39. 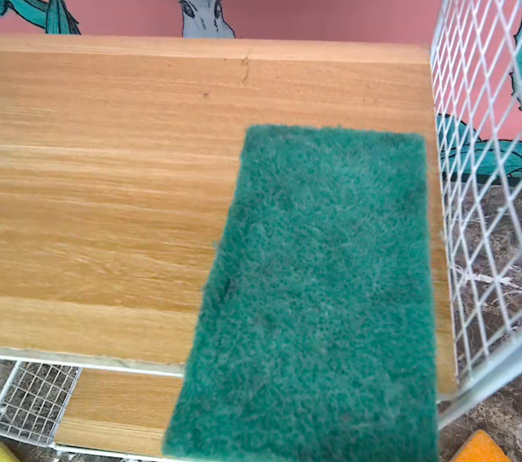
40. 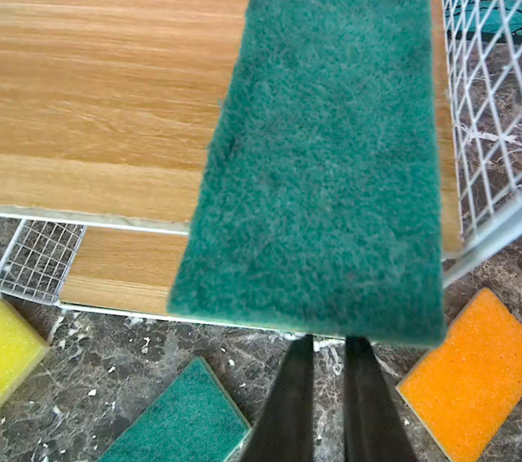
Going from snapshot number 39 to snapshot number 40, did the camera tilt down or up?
down
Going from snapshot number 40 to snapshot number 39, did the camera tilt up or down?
up
